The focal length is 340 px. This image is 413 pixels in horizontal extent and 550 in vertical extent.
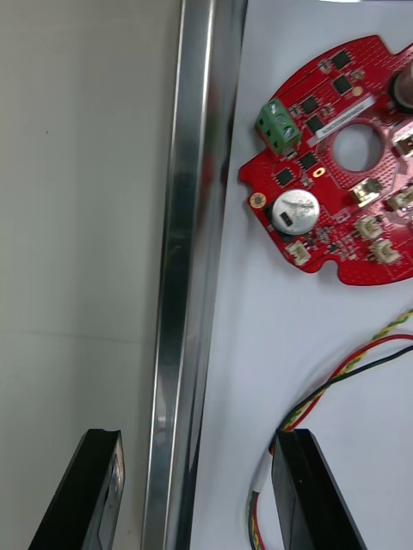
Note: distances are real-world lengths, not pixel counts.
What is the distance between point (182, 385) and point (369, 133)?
0.396ft

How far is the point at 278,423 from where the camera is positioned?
0.545 ft

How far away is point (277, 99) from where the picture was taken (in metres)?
0.118

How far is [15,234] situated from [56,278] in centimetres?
2.7

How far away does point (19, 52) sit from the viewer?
134 millimetres

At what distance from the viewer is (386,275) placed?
0.131 meters

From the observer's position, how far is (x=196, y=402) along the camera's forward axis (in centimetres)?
15.3

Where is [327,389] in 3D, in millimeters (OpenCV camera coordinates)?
(61, 55, 160)

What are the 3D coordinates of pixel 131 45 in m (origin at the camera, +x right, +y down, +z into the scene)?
(-0.026, -0.089, 0.131)

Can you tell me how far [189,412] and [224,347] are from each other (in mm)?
32

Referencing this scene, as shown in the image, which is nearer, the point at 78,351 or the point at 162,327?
the point at 162,327

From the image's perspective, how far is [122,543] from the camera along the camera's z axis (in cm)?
19.7

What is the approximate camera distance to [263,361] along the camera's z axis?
0.520 ft

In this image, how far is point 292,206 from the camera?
117 millimetres

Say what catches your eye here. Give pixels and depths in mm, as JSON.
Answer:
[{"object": "bare table", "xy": [77, 216], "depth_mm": 148}, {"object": "metal tray", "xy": [184, 257], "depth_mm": 118}]

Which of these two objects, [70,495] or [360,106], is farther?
[360,106]

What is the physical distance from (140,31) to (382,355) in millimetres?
171

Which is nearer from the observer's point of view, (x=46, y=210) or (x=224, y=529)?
(x=46, y=210)
